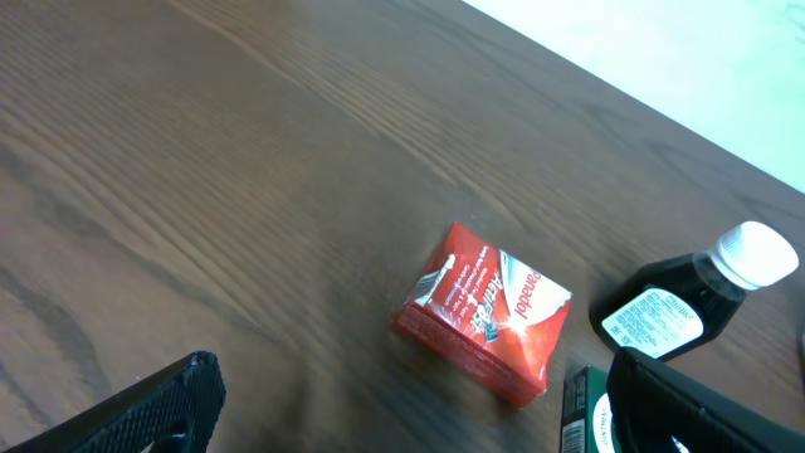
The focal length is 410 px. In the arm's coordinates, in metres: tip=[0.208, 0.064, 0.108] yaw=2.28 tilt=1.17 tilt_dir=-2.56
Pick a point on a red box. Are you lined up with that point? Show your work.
Red box: at (484, 312)
Spot straight below the gripper: below the image
Gap right in the image ≈ 0.071 m
Gap up in the image ≈ 0.071 m
Image right, in the arm's axes = (cos(yaw), sin(yaw)) = (cos(2.28), sin(2.28)) = (-0.651, 0.759)
Image up, in the arm's axes = (-sin(yaw), cos(yaw)) = (-0.759, -0.651)
Move = gap right × image right + gap up × image up = 0.071 × (-0.651, 0.759) + 0.071 × (-0.759, -0.651) = (-0.100, 0.008) m
Goal = tip + move = (0.208, 0.064) + (-0.100, 0.008) = (0.108, 0.072) m
Distance to move = √((-0.100)² + 0.008²) = 0.100 m
Lined up (within 0.02 m)? 0.100 ≥ 0.02, so no
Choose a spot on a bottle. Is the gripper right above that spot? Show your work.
Bottle: at (686, 302)
Spot straight below the gripper: below the image
Gap right in the image ≈ 0.177 m
Gap up in the image ≈ 0.077 m
Image right, in the arm's axes = (cos(yaw), sin(yaw)) = (cos(2.28), sin(2.28)) = (-0.651, 0.759)
Image up, in the arm's axes = (-sin(yaw), cos(yaw)) = (-0.759, -0.651)
Move = gap right × image right + gap up × image up = 0.177 × (-0.651, 0.759) + 0.077 × (-0.759, -0.651) = (-0.174, 0.084) m
Goal = tip + move = (0.208, 0.064) + (-0.174, 0.084) = (0.034, 0.148) m
Distance to move = √((-0.174)² + 0.084²) = 0.193 m
Lined up (within 0.02 m)? 0.193 ≥ 0.02, so no
